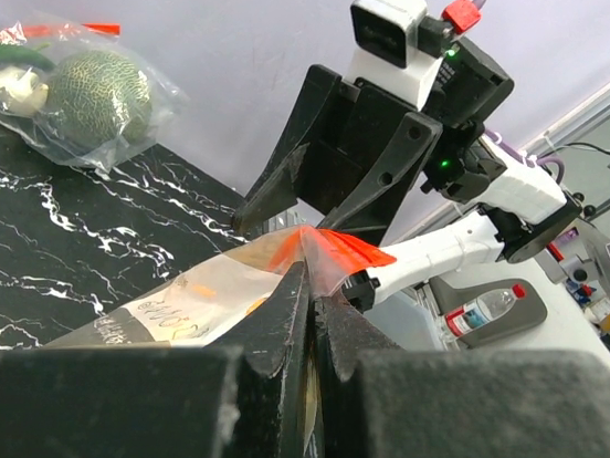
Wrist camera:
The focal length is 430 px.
From the lens, the spot at column 292, row 9 is about 61.7 centimeters away.
From the lens, the spot at column 102, row 22 is about 61.4 centimeters away.
From the lens, the spot at column 12, row 347 is about 35.9 centimeters away.
From the lens, the spot at column 563, row 437 is about 2.9 centimeters away.
From the lens, the spot at column 584, row 45 is about 68.9 centimeters away.
From the lens, the spot at column 395, row 281 is about 56.0 centimeters away.
The spot at column 440, row 214 appears at a camera distance of 88.1 centimeters.
